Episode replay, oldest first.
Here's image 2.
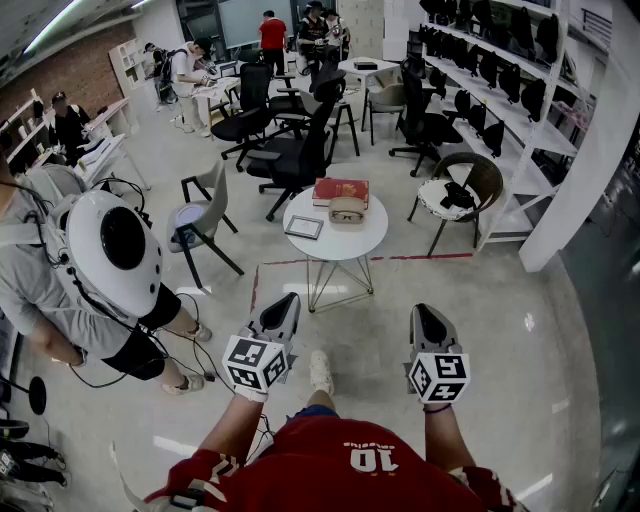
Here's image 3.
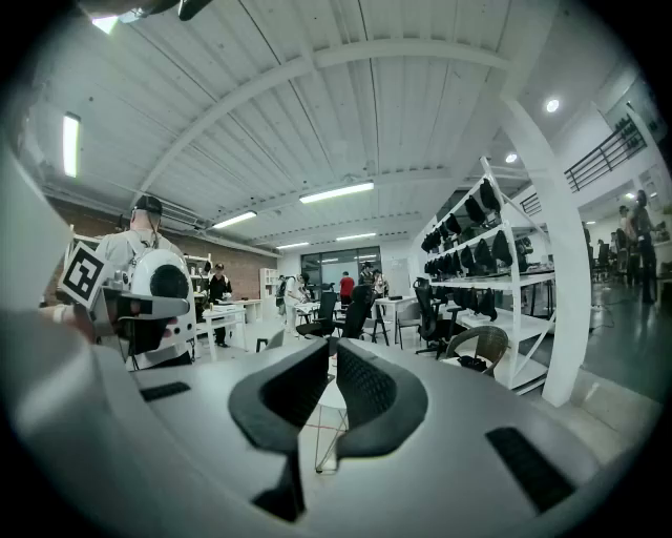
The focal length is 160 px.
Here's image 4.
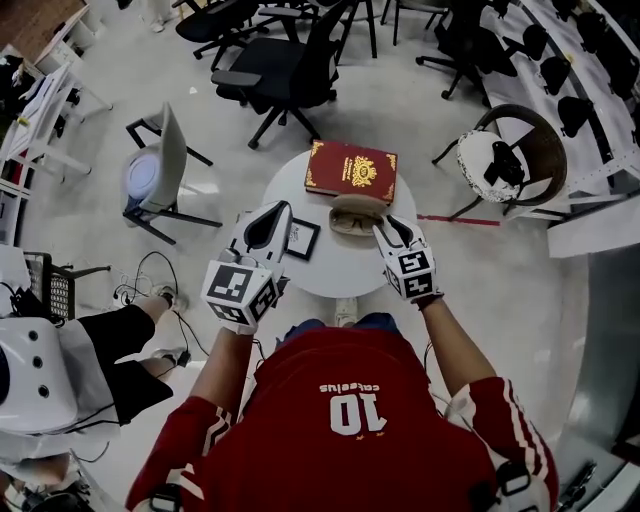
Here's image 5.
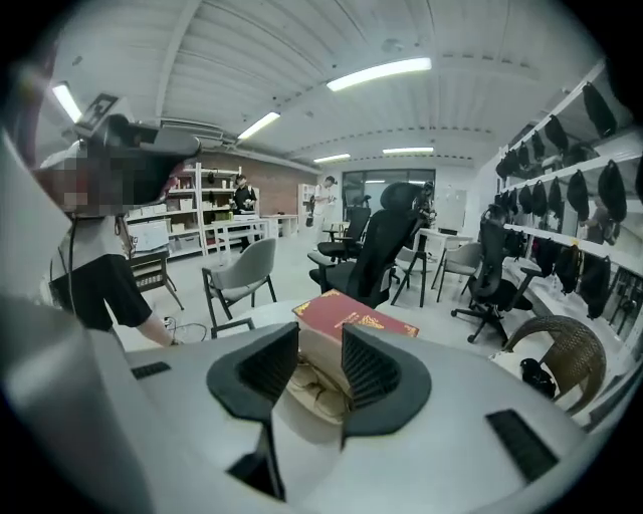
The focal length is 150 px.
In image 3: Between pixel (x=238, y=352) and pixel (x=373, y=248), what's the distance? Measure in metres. Around 4.14 m, point to point.
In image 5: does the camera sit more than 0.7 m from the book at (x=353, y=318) no
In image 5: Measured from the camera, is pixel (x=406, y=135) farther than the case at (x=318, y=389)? yes
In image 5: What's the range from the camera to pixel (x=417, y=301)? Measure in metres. The depth is 1.55 m.
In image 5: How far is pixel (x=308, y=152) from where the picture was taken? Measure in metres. About 4.10 m from the camera.
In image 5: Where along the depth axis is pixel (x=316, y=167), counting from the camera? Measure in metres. Approximately 5.48 m.
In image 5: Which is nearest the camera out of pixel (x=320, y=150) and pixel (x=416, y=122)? That would be pixel (x=416, y=122).
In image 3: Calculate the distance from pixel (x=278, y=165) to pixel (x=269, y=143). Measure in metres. 0.43 m or so.
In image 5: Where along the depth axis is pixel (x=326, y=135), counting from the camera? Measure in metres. I'd estimate 3.25 m.
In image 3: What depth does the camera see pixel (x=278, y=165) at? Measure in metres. The camera is 2.04 m from pixel (x=278, y=165).
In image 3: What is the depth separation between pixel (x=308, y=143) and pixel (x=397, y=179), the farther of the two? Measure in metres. Approximately 0.59 m.
